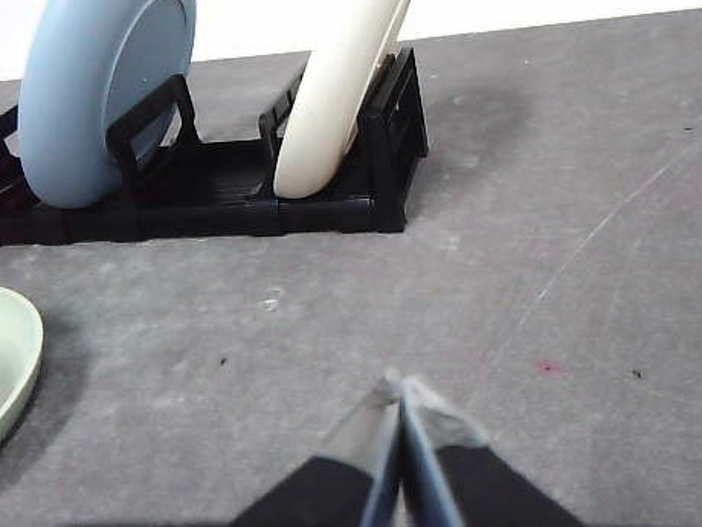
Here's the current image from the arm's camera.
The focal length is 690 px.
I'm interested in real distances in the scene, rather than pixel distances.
Let me check the distance from pixel <554, 436> to pixel <550, 98>. Reply in plain English.
14.0 inches or so.
How far is pixel <550, 98> from where the picture was taken? Reply in plain English.
Pixel <550, 98> sits about 21.6 inches away.
In the actual world, pixel <164, 333> is how far from pixel <434, 133>? Reply in plain English.
Best guess: 10.5 inches.
which is nearer, pixel <164, 333> or pixel <243, 231>
Reply in plain English.
Pixel <164, 333> is in front.
